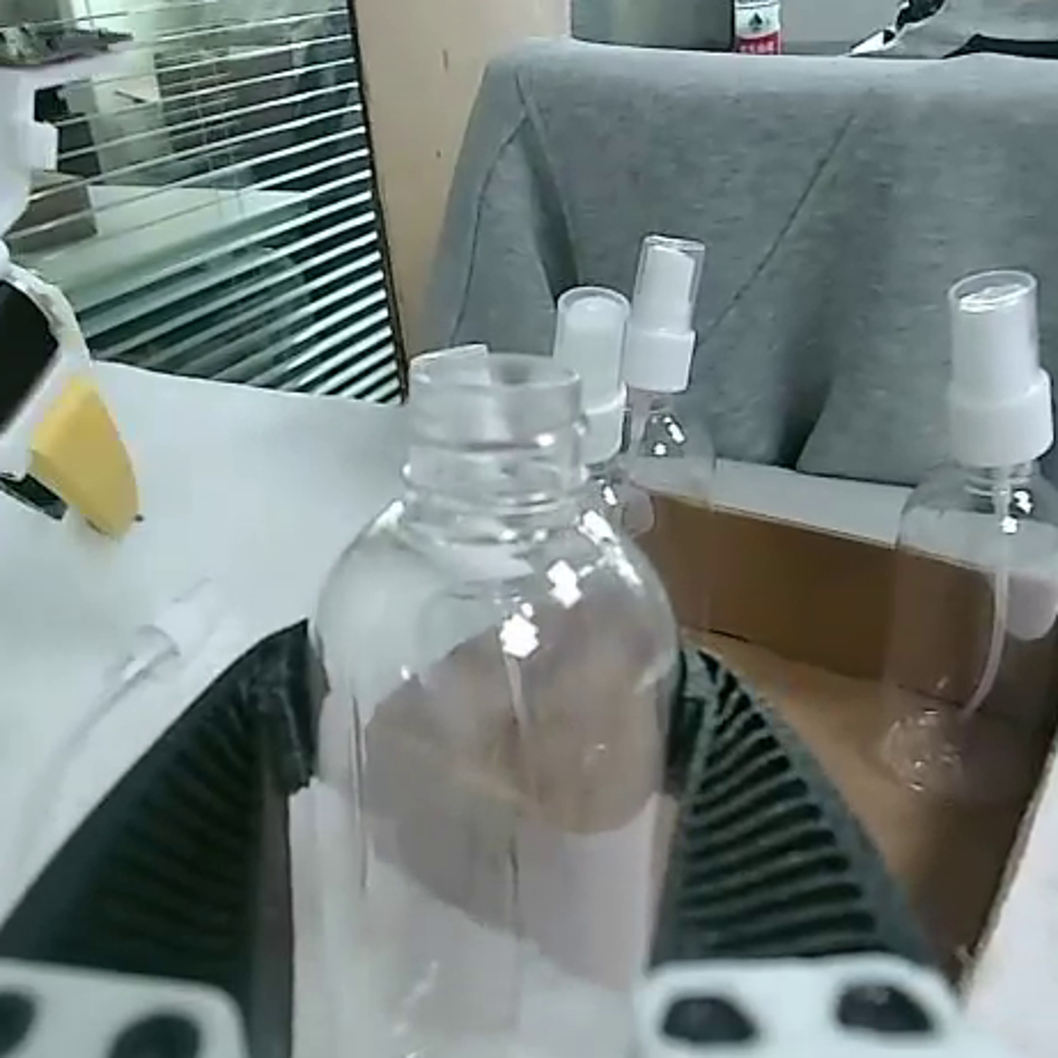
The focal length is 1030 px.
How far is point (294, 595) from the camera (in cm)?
46.7
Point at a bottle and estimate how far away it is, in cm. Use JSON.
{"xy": [489, 758], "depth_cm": 12.2}
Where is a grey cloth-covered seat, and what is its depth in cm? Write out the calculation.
Pixel: (852, 207)
Opposite edges: (814, 473), (825, 58)
Apparent size = √((825 − 814)² + (473 − 58)²) = 415 px
Actual size ≈ 17.0 cm
Depth = focal length × actual size / apparent size = 1030 × 17.0 / 415 = 42.2 cm
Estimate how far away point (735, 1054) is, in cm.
7.2
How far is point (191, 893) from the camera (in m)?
0.091
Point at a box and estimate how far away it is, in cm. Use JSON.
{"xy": [818, 602], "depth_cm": 32.9}
